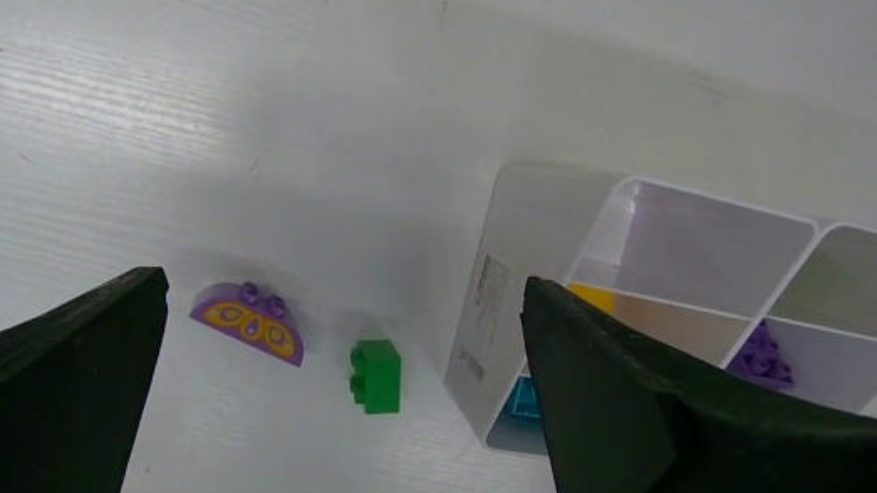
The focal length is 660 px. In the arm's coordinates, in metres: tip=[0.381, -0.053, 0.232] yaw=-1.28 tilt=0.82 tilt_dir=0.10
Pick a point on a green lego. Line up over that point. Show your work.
Green lego: at (376, 359)
Where the gripper would land: (278, 209)
Offset right in the image: about 0.051 m
Offset up in the image: about -0.079 m
Image right, in the arm's axes = (cos(yaw), sin(yaw)) = (cos(-1.28), sin(-1.28)) = (0.287, -0.958)
Image up, in the arm's axes = (-sin(yaw), cos(yaw)) = (0.958, 0.287)
Move = offset right * image right + offset up * image up = 0.051 * (0.287, -0.958) + (-0.079) * (0.958, 0.287) = (-0.061, -0.072) m
New position = tip + move = (0.381, -0.053) + (-0.061, -0.072) = (0.320, -0.125) m
Length of the move = sqrt((-0.061)^2 + (-0.072)^2) = 0.094 m
Lined up already (within 0.02 m)? 0.094 >= 0.02, so no
